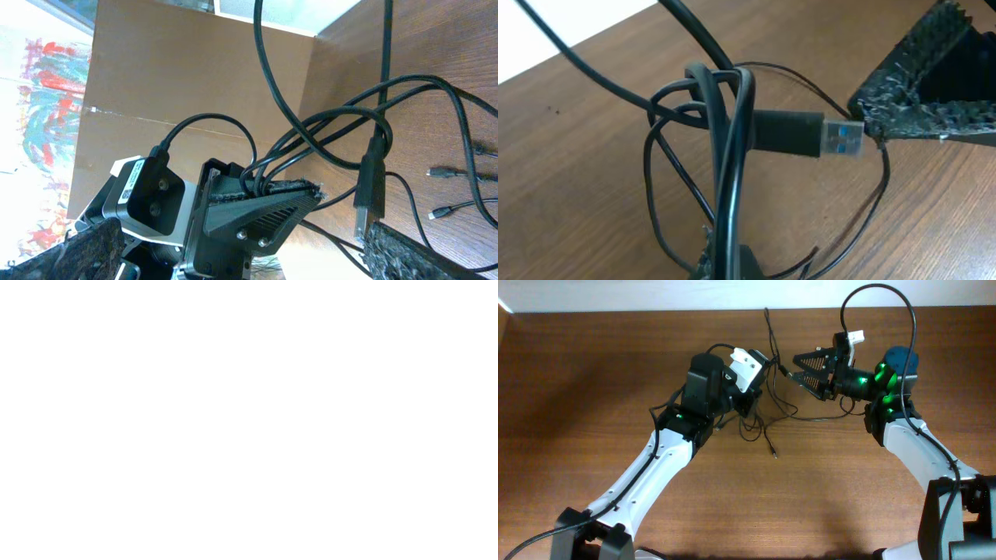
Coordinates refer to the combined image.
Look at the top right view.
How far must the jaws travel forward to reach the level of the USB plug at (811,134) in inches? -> 1.5
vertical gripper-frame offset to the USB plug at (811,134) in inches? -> 0.7 up
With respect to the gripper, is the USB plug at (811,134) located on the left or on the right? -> right
